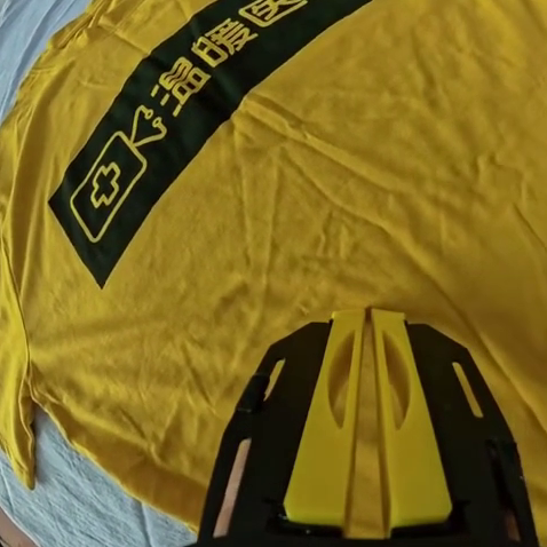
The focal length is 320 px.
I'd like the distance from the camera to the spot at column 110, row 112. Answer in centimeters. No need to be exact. 31 centimeters
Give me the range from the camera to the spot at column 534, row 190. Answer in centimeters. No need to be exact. 19 centimeters
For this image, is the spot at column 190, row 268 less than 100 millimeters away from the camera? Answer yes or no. no
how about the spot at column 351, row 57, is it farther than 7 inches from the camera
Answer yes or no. yes
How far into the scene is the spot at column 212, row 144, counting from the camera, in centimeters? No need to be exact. 27 centimeters
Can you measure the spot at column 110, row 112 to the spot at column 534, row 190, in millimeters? 405 millimeters
